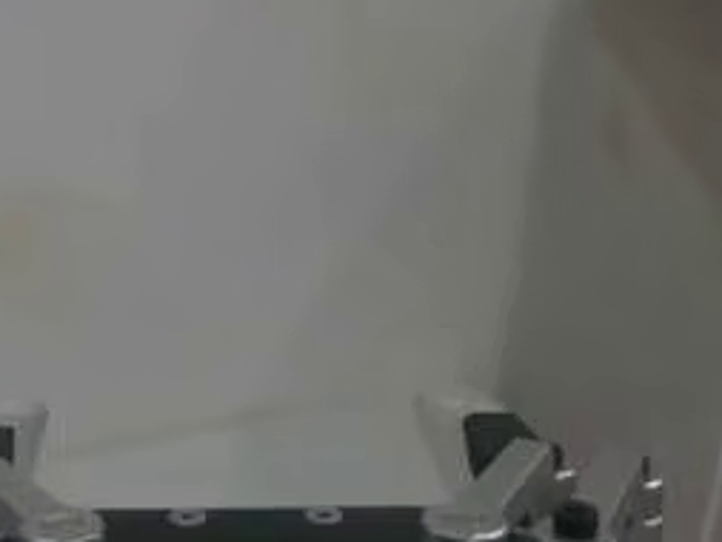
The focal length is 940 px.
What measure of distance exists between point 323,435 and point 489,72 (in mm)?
238

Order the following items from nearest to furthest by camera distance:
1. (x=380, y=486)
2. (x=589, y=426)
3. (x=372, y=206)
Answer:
(x=380, y=486)
(x=372, y=206)
(x=589, y=426)

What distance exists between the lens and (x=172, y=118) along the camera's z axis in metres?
0.532

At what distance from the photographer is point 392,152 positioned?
576 mm

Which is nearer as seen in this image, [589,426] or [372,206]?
[372,206]

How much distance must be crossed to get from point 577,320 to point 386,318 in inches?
5.01

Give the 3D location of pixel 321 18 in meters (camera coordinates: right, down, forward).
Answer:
(-0.023, -0.146, 0.540)

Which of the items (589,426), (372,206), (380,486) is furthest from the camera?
(589,426)

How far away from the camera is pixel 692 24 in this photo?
23.67 inches

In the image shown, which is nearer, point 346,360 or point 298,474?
point 298,474

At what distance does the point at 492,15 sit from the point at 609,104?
0.311 ft

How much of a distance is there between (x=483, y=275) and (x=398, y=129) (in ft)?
0.363

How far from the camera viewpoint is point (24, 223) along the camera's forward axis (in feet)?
1.718

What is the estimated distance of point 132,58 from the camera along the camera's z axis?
20.28 inches

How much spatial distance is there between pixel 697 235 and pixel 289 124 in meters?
0.277

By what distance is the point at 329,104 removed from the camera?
1.826 feet

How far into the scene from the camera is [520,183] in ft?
1.986

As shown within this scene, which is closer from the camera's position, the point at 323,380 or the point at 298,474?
the point at 298,474

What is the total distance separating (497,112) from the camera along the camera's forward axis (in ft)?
1.927

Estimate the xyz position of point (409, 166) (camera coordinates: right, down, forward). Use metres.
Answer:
(0.028, -0.063, 0.582)

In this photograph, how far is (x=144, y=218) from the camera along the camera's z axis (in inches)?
21.41

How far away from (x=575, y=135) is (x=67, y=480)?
37.2cm

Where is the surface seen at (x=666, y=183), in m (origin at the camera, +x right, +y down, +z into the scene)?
(0.188, -0.056, 0.631)
